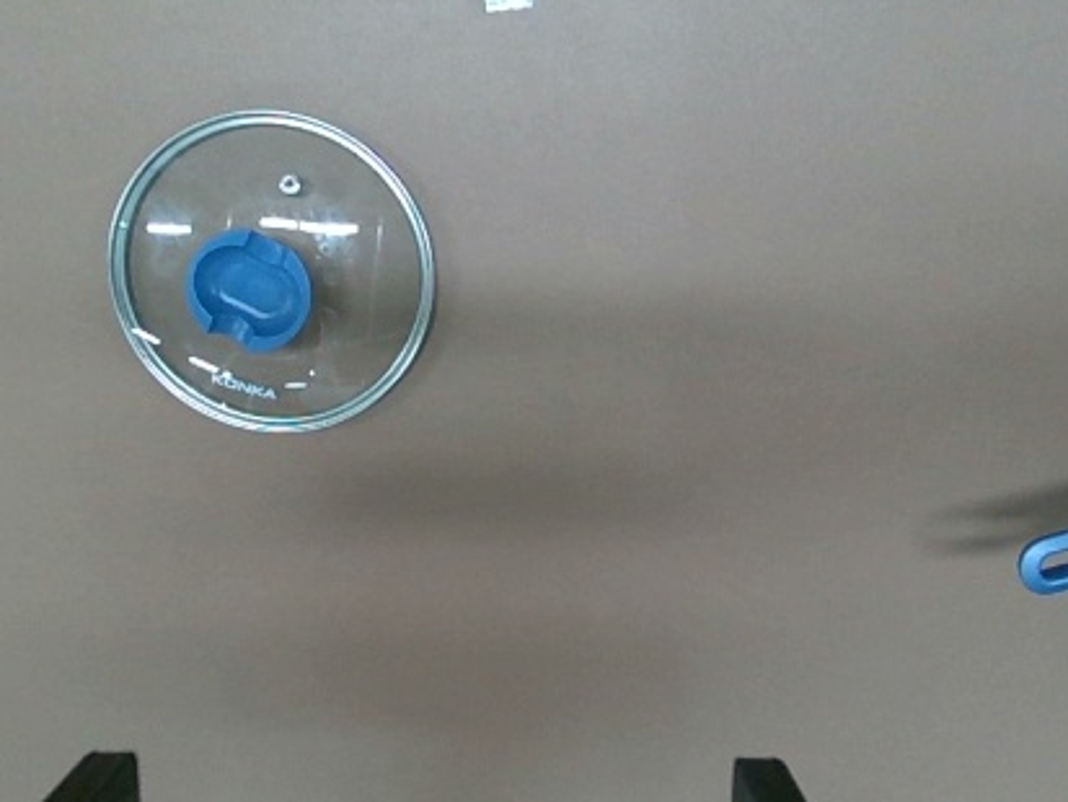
object width the blue knob at (246, 280): 6 cm
depth at the blue knob at (246, 280): 48 cm
